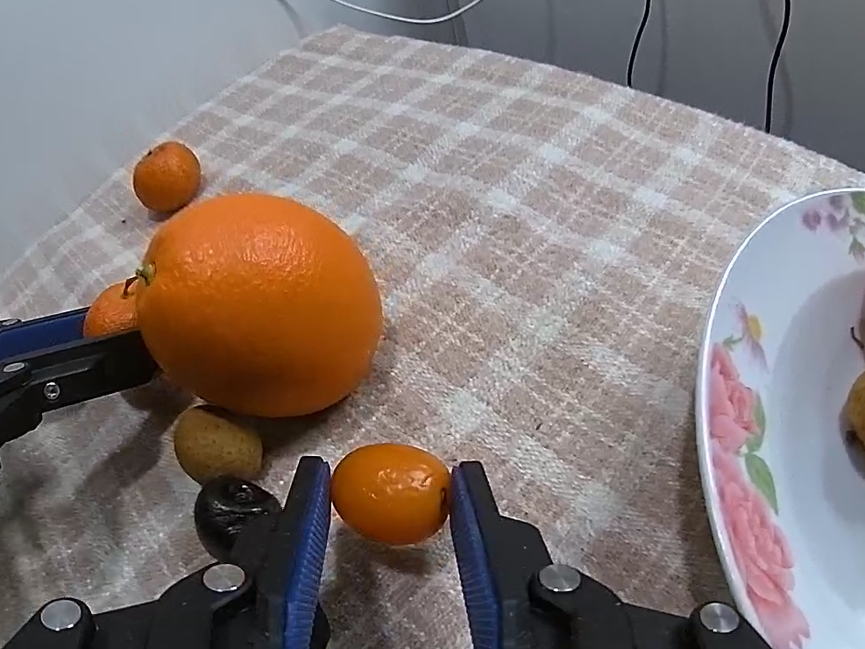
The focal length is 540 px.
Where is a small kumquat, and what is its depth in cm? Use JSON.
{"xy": [390, 493], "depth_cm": 11.9}
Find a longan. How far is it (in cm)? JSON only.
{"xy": [216, 441], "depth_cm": 14.8}
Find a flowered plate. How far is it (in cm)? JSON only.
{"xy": [810, 574], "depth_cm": 8.8}
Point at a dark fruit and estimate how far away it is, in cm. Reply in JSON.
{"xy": [233, 502], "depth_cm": 13.6}
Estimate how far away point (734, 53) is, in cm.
31.2
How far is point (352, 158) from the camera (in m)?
0.254
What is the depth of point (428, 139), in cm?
24.6
